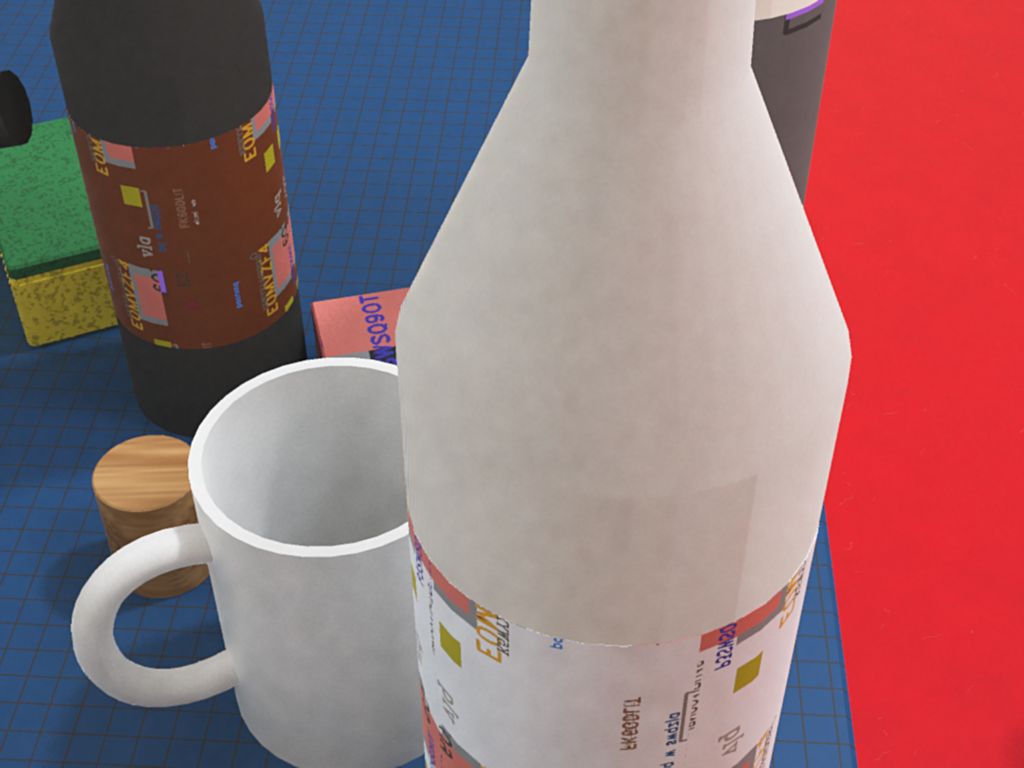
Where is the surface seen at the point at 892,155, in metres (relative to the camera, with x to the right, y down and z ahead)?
(0.561, -0.337, 2.191)

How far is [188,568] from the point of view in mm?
441

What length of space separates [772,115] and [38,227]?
0.850 feet

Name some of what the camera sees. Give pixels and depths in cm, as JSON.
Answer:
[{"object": "mug", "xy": [281, 602], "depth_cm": 35.3}]

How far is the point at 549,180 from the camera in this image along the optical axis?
210mm

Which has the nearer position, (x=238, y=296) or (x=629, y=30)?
(x=629, y=30)

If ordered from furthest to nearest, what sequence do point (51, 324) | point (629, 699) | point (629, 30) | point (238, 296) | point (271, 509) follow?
point (51, 324) → point (238, 296) → point (271, 509) → point (629, 699) → point (629, 30)

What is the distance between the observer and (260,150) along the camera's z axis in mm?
437

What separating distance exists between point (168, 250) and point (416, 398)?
22.6 centimetres

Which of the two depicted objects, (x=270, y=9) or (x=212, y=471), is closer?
(x=212, y=471)

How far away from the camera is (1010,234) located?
2.049 meters

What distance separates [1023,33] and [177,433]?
7.405ft

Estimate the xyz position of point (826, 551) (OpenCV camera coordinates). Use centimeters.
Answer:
(9.7, 5.2, 45.9)

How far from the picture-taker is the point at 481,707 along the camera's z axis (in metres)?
0.272

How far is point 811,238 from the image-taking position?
23.3 centimetres

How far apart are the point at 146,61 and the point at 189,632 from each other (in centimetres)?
16.4

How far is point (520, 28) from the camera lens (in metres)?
0.694

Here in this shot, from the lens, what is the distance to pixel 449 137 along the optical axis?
627mm
